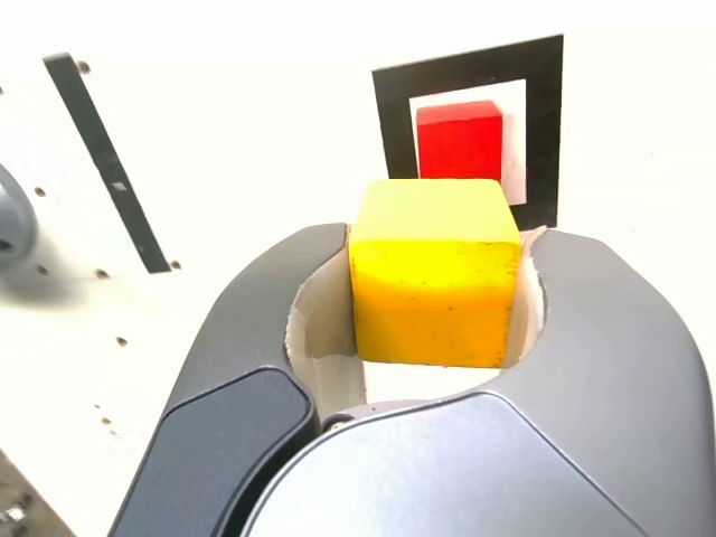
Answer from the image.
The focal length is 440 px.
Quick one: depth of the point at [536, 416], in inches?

2.3 in

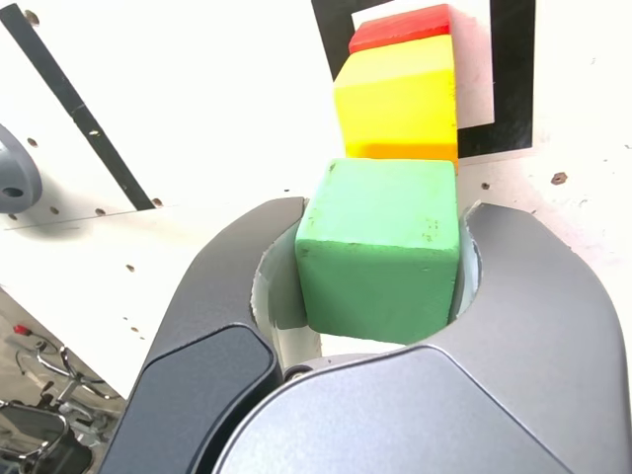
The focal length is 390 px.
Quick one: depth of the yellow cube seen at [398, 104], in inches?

5.0 in

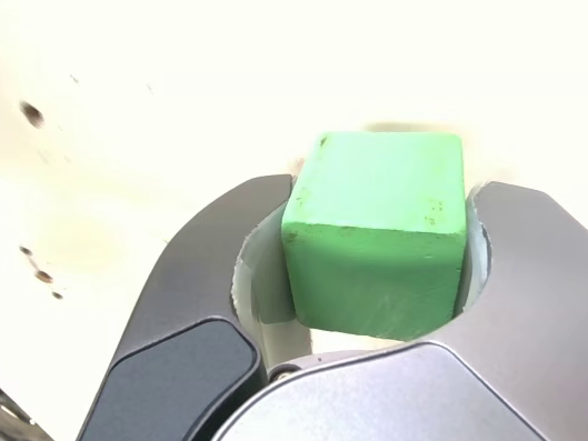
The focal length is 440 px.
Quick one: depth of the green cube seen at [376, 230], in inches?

3.6 in

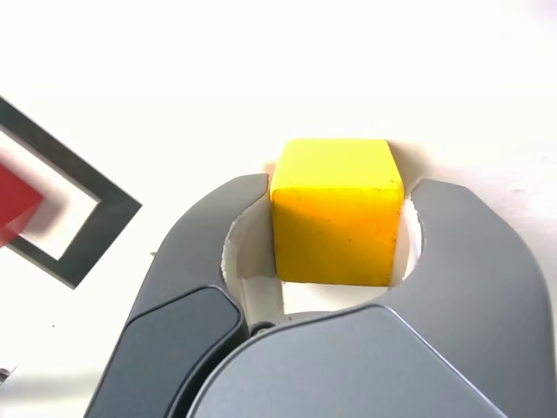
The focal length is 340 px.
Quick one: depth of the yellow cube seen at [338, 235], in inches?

4.0 in

